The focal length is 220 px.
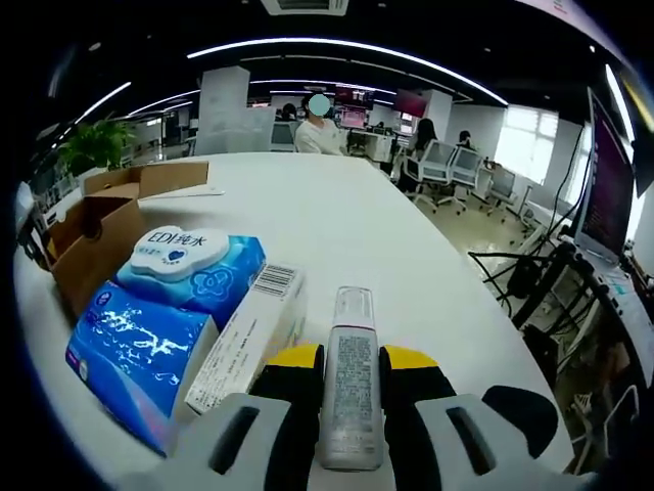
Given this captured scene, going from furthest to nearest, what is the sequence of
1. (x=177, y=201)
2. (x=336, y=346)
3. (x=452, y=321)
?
(x=177, y=201)
(x=452, y=321)
(x=336, y=346)

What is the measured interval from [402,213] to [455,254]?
0.190 meters

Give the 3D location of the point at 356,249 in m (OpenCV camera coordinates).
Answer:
(0.023, -0.001, 0.341)

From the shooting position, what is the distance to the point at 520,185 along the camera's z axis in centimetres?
295.4

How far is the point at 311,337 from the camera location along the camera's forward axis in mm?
192

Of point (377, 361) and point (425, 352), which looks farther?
point (425, 352)

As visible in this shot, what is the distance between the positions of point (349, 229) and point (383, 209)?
0.543ft

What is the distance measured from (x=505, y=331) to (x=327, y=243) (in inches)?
11.70

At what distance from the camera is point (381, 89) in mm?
4759

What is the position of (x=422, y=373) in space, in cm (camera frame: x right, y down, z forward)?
(3.4, 5.3, 7.6)

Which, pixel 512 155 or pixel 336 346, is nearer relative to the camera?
pixel 336 346

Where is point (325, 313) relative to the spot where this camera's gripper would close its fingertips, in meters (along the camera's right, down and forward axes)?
(-0.029, 0.012, 0.093)

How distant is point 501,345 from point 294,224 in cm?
38.1

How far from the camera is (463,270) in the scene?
1.057ft

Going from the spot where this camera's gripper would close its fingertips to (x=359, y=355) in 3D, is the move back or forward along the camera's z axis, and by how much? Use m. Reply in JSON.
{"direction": "back", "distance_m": 0.036}

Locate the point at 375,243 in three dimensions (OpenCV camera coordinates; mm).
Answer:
(57, -10, 364)

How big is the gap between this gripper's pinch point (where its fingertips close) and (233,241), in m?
0.137

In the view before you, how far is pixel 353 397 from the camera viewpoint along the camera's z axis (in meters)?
0.071

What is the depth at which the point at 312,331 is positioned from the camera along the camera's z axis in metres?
0.198

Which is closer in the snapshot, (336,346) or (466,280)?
(336,346)

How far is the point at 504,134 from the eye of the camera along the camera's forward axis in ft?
10.298

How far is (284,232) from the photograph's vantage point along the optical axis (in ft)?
1.186

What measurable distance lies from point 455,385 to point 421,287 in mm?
143

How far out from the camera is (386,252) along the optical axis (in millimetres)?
345

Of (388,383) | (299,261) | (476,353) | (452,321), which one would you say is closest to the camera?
(388,383)

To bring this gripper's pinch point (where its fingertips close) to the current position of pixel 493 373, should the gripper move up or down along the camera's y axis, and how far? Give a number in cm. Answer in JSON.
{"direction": "down", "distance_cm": 7.4}

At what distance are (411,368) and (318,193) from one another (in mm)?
536
